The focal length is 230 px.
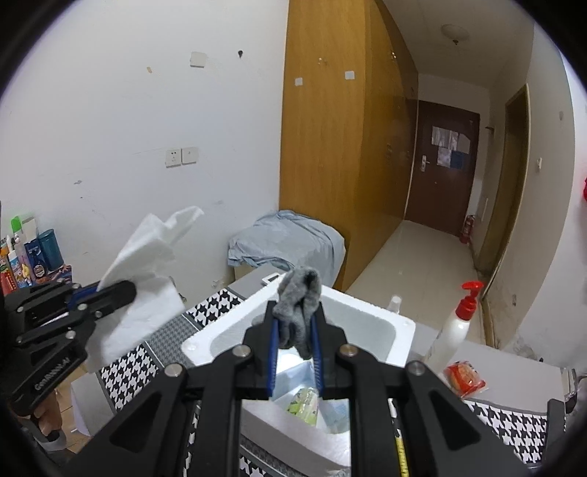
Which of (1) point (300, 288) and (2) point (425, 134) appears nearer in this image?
(1) point (300, 288)

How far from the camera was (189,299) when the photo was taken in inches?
48.30

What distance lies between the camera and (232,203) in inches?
50.83

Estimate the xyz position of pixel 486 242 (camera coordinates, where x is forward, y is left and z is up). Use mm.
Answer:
(1896, -2241, 85)

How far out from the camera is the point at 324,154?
1305mm

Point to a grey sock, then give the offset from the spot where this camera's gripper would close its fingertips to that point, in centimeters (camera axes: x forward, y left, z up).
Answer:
(299,297), offset (-2.5, -0.2, 1.5)

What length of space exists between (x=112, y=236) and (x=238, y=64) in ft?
3.673

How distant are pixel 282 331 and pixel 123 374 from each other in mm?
375

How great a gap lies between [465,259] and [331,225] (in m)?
2.119

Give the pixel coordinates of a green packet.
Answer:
(304, 401)

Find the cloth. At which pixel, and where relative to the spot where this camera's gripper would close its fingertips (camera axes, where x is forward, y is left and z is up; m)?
[146, 257], offset (-0.001, 0.100, 0.032)

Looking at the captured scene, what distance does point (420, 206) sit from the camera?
3186 mm

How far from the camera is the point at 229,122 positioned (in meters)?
1.061

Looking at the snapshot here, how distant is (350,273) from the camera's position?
5.547 ft

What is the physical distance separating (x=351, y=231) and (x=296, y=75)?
1.126 m

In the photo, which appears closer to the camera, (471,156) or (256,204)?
(256,204)

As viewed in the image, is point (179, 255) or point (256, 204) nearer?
point (179, 255)

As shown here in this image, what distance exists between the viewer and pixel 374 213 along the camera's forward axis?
1750 millimetres

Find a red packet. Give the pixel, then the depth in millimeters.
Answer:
(464, 377), 256 millimeters

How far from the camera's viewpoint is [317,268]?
1.278m

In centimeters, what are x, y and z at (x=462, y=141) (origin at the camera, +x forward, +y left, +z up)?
(236.6, -254.1, 163.8)

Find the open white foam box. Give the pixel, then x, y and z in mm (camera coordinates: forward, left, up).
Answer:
[370, 315], at (231, -84, -72)
